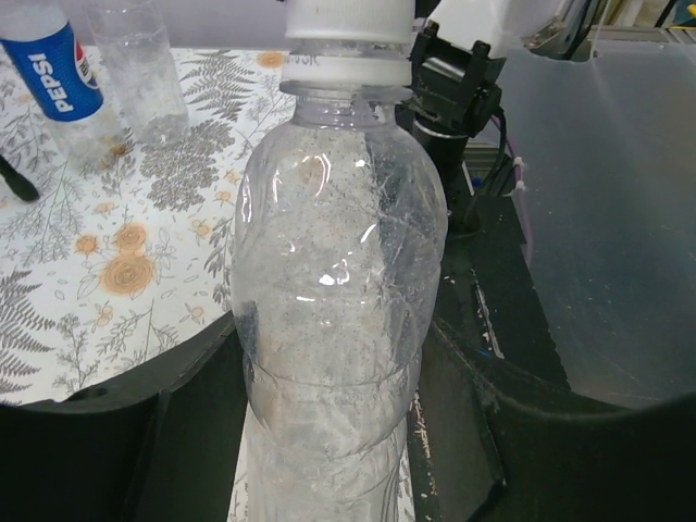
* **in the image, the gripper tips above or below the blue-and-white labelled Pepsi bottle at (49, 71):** below
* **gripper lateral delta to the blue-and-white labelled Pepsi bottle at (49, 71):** 9.6 in left
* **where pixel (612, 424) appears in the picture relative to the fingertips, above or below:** below
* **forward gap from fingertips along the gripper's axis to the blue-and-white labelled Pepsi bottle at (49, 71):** 10.6 in
